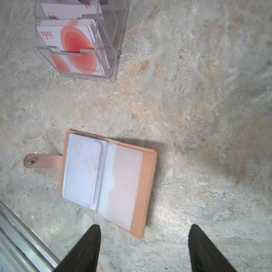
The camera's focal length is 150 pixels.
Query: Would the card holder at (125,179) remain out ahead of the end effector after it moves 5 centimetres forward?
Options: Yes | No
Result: Yes
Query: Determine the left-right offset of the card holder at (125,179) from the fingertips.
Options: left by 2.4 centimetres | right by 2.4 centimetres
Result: left by 2.4 centimetres
